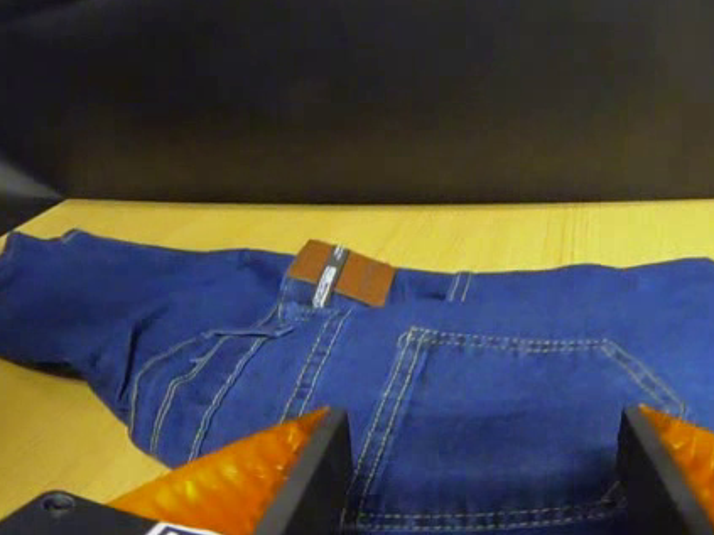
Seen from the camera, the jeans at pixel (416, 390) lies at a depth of 24.8 centimetres.
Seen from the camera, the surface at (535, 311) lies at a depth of 28.3 centimetres.
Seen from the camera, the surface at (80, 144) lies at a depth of 57.1 centimetres.
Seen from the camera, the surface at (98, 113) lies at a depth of 52.5 centimetres.
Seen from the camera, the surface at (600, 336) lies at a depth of 24.9 centimetres.
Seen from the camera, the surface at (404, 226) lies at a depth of 45.7 centimetres.
